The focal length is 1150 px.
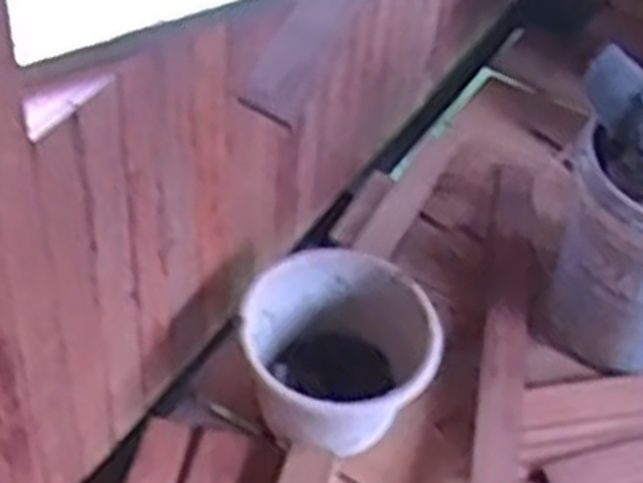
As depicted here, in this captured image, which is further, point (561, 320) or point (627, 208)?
point (561, 320)

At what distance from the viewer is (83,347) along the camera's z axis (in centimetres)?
144.0

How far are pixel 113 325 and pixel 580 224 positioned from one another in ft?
2.220

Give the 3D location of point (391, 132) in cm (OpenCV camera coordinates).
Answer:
(12.9, -20.1, 210.2)

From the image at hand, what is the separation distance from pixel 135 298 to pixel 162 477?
0.271 meters

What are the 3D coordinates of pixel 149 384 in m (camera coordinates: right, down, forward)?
(-0.245, 0.203, 1.675)

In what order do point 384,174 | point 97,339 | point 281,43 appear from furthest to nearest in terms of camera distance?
point 384,174 > point 97,339 > point 281,43

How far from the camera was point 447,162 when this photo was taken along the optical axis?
6.737ft

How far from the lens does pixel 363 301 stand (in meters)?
1.669

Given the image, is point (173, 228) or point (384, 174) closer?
point (173, 228)

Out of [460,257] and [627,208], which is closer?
[627,208]

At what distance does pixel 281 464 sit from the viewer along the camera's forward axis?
1639 millimetres

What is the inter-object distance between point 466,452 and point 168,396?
0.430m

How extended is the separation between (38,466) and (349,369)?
17.75 inches

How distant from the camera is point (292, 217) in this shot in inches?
74.04

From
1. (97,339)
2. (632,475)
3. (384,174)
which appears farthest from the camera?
(384,174)

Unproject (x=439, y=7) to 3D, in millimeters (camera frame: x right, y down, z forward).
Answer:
(215, -427, 2070)

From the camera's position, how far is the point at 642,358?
1.728m

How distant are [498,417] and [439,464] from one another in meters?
0.110

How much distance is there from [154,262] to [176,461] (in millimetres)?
305

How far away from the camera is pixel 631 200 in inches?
61.28

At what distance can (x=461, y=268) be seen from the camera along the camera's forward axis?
196.1 cm

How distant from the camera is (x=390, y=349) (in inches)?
65.49
